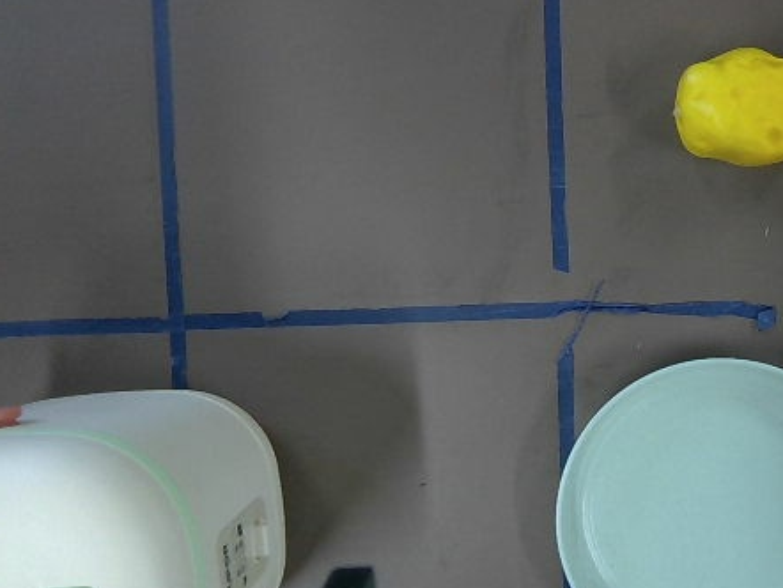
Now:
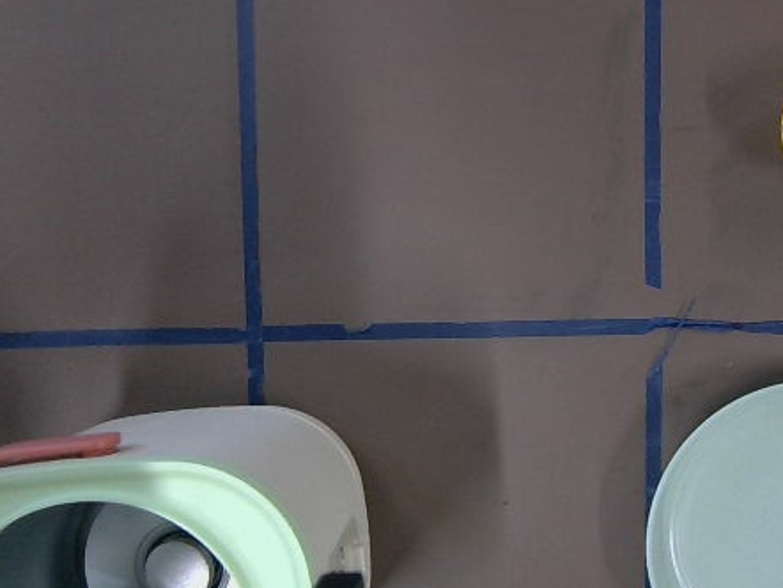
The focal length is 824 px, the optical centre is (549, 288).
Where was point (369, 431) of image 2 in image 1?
[288, 417]
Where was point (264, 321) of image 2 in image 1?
[186, 310]
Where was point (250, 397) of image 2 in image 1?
[173, 384]
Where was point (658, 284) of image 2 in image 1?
[566, 268]
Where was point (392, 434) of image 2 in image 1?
[310, 420]
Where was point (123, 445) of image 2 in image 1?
[23, 419]
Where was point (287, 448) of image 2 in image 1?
[187, 428]
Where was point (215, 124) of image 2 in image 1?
[134, 123]
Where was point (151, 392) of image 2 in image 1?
[79, 382]
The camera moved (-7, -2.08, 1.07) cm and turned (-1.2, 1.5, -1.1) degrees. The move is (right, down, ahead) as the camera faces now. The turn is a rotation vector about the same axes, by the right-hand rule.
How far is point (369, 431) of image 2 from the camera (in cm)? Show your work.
Match in image 1: (288, 417)
Lens distortion: small
Corrected for the turn = (288, 417) rotated by (1.2, -1.5, 1.1) degrees = (263, 395)
Parallax in x = 263 - 369 = -106 px
Pixels from centre = 263 - 549 = -286 px
Depth = (focal length * move right - pixels from centre * move ahead) / parallax = (824 * (-7) - (-286) * 1.07) / (-106) = (-5768 - (-306.02)) / (-106) = -5461.98 / (-106) = 51.5 cm
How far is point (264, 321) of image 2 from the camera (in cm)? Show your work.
Match in image 1: (186, 310)
Lens distortion: small
Corrected for the turn = (186, 310) rotated by (1.2, -1.5, 1.1) degrees = (160, 286)
Parallax in x = 160 - 264 = -104 px
Pixels from centre = 160 - 549 = -389 px
Depth = (focal length * move right - pixels from centre * move ahead) / parallax = (824 * (-7) - (-389) * 1.07) / (-104) = (-5768 - (-416.23)) / (-104) = -5351.77 / (-104) = 51.5 cm
